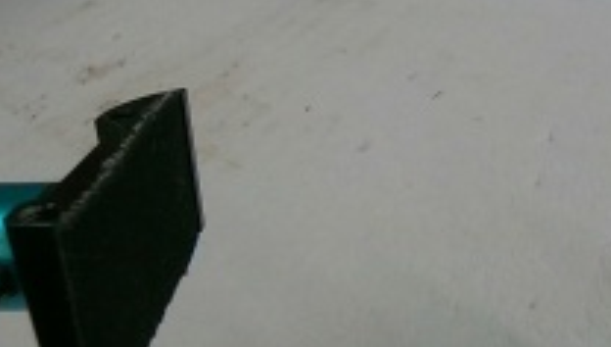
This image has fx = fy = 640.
Between the spot at pixel (30, 98) and the white mat @ (465, 104), the one closer to the camera is the white mat @ (465, 104).
The z-distance from the camera to the spot at pixel (527, 160) is 7.0 inches.
Seen from the camera, the spot at pixel (406, 280) lies at a depth of 6.2 inches.
Checking the spot at pixel (186, 48) against the spot at pixel (98, 207), the one with less depth is the spot at pixel (98, 207).
